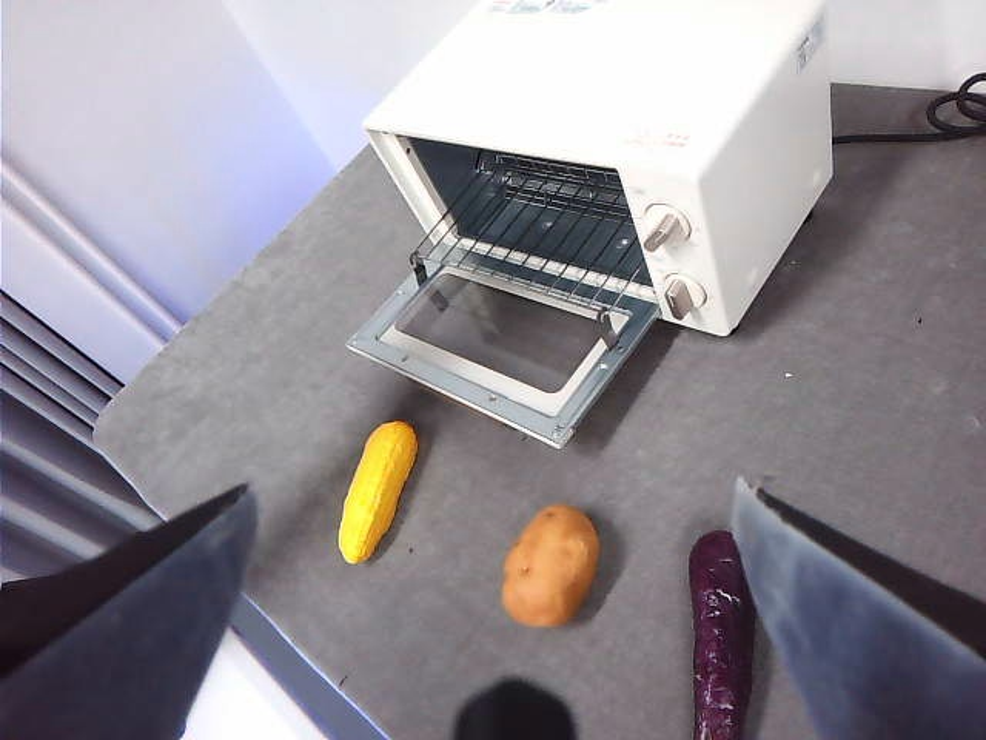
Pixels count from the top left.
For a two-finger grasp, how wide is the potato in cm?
Approx. 6.6 cm.
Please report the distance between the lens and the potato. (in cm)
Approx. 49.4 cm.
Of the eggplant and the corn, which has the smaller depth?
The eggplant.
